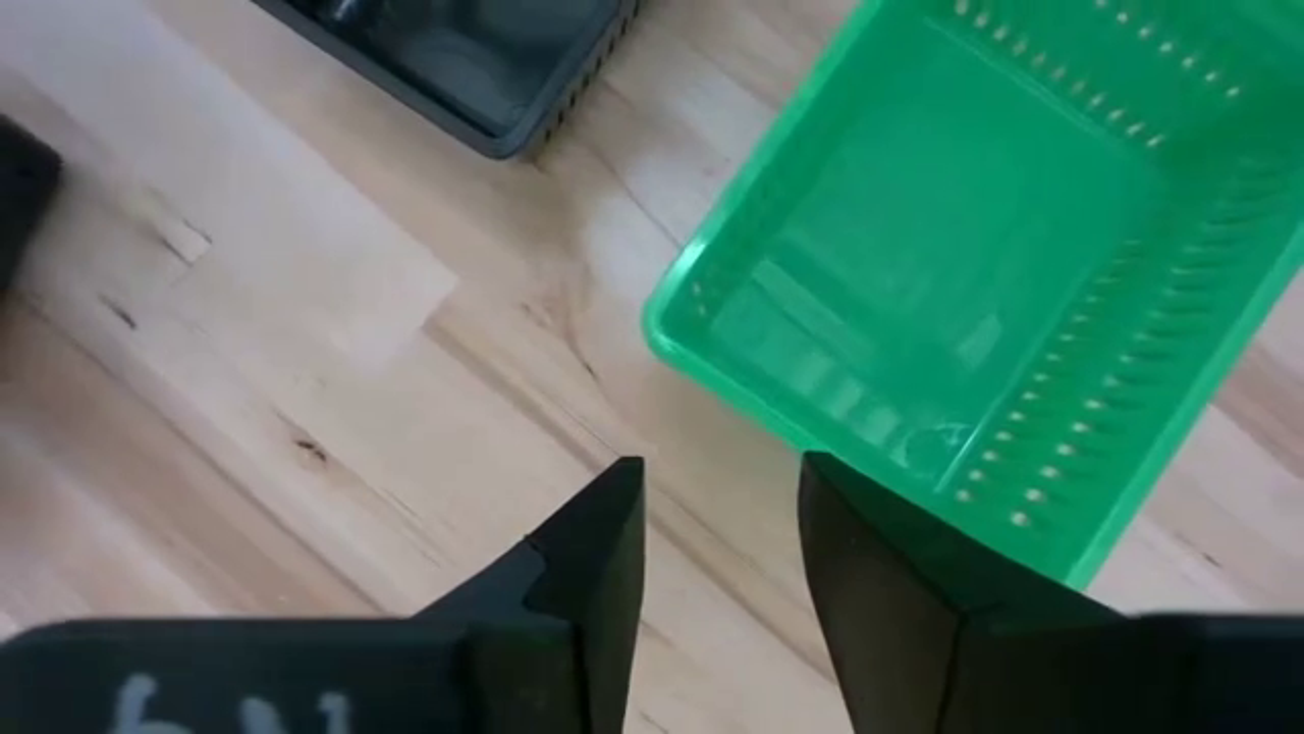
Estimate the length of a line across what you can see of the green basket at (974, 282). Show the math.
Real size ≈ 12.1 cm
Edges: (815, 69), (1238, 350)
Size in the image = √((1238 - 815)² + (350 - 69)²) = 508 px
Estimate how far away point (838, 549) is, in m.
0.086
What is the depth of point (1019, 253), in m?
0.222
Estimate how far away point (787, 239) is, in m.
0.224
